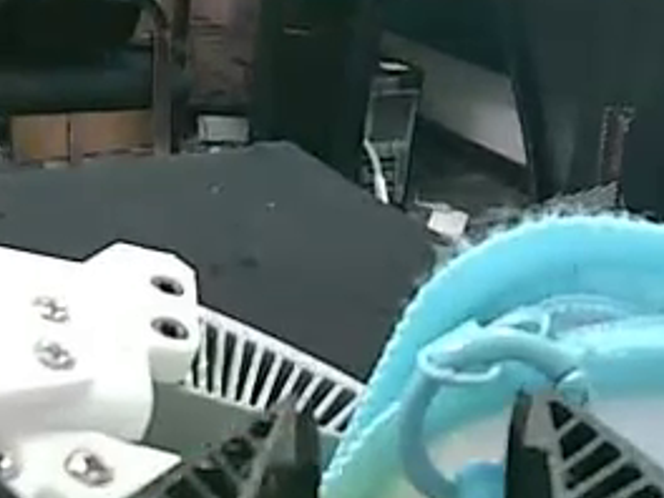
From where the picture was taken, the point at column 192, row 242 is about 60 cm away.
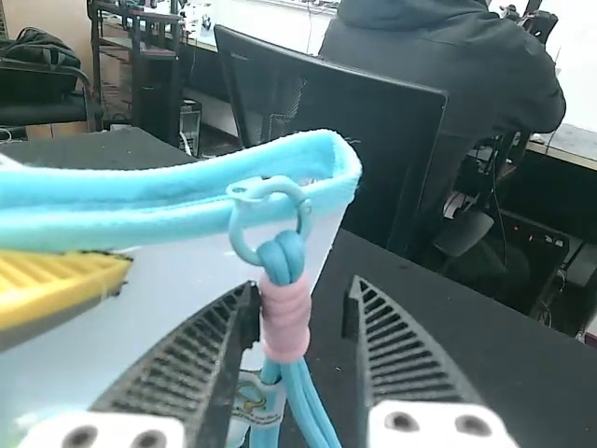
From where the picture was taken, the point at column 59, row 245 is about 10 cm away.
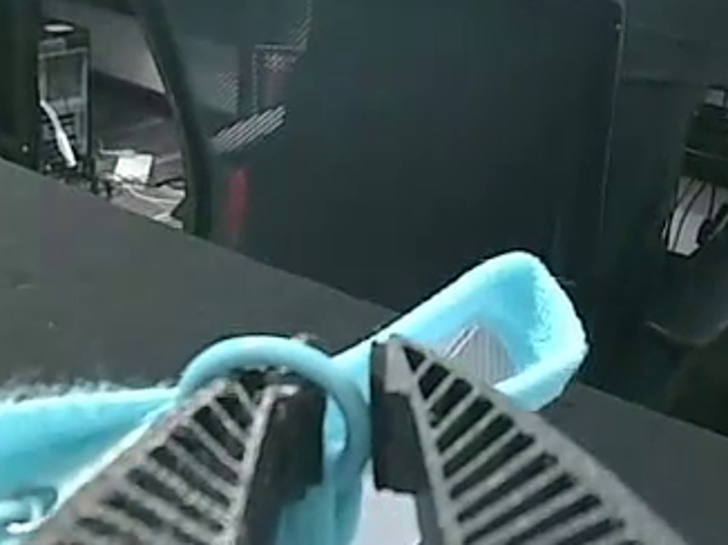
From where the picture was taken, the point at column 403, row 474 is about 12 cm away.
